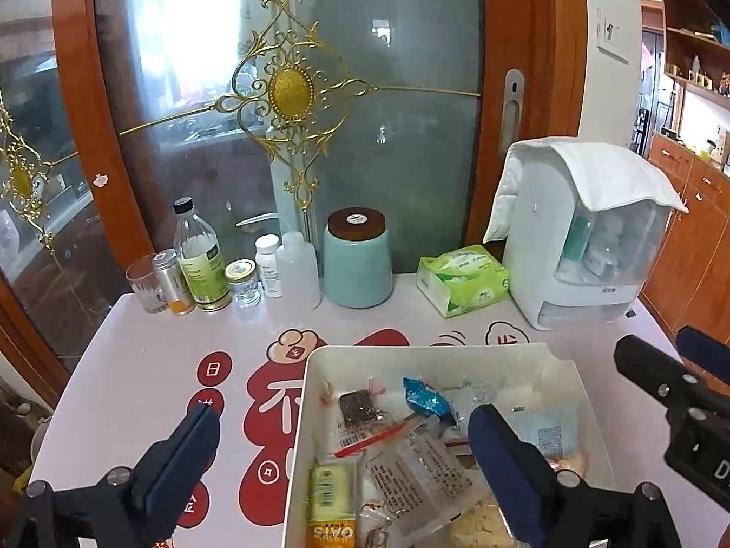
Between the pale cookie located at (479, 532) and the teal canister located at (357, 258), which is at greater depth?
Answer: The teal canister
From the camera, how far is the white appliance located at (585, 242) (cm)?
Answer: 36.5cm
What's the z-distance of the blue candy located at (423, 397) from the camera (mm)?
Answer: 353mm
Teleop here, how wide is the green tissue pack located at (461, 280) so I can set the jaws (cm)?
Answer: 9.9cm
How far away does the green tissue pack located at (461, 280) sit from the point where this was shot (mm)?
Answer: 469mm
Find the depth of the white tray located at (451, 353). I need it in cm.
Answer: 35.0cm
